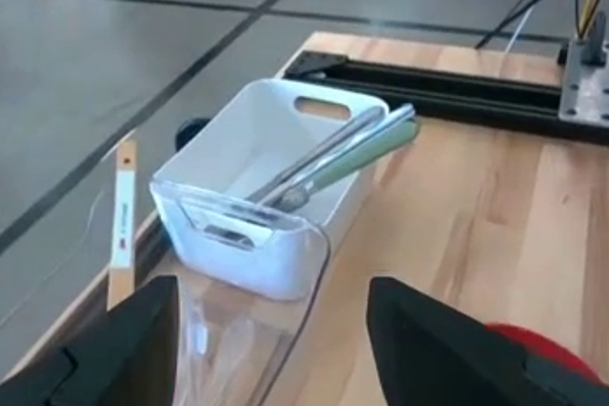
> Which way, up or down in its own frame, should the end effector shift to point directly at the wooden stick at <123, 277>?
down
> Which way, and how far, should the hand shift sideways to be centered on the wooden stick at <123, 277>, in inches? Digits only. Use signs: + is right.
-3.0
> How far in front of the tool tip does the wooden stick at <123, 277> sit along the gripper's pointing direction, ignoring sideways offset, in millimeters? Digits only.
229
